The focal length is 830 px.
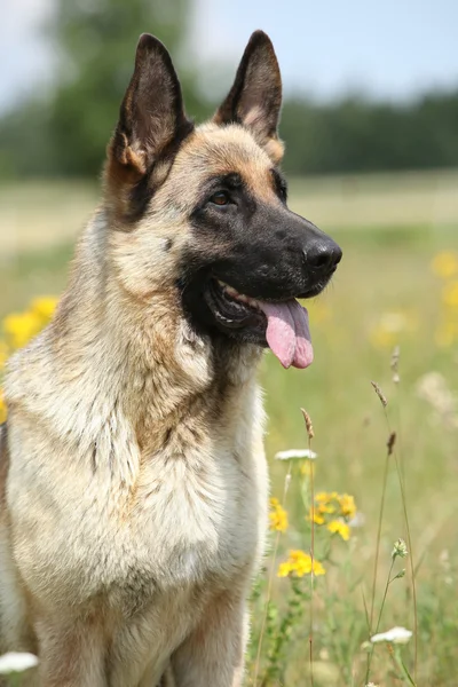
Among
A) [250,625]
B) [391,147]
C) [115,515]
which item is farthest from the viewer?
[391,147]

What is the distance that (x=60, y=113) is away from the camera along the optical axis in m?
34.1

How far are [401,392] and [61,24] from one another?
109 feet

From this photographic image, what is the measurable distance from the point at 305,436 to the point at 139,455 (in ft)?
9.28

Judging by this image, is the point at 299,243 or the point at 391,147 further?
the point at 391,147

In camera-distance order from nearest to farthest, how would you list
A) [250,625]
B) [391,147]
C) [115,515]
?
1. [115,515]
2. [250,625]
3. [391,147]

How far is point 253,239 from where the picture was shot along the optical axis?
9.30ft

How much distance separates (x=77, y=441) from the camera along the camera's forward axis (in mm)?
2709

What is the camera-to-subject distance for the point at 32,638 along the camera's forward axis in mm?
2799

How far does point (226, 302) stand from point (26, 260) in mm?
18955

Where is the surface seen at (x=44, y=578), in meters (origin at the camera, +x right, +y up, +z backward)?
(-0.59, -0.74, -2.61)

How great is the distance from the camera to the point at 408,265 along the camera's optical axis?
1634 cm

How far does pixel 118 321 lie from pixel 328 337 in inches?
224

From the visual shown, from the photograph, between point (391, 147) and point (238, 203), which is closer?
point (238, 203)

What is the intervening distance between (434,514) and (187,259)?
2.66m

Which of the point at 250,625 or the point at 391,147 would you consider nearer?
the point at 250,625

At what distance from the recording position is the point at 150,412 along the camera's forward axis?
2.77 meters

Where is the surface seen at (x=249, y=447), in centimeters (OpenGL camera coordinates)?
(7, -37, -296)

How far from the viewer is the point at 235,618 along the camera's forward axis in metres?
2.88

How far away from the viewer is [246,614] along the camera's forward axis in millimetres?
2951

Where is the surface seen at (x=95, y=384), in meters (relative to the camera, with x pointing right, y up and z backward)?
(-0.45, -0.14, -2.78)

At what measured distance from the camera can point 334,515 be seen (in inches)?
126

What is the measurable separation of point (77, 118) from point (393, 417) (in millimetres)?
29982
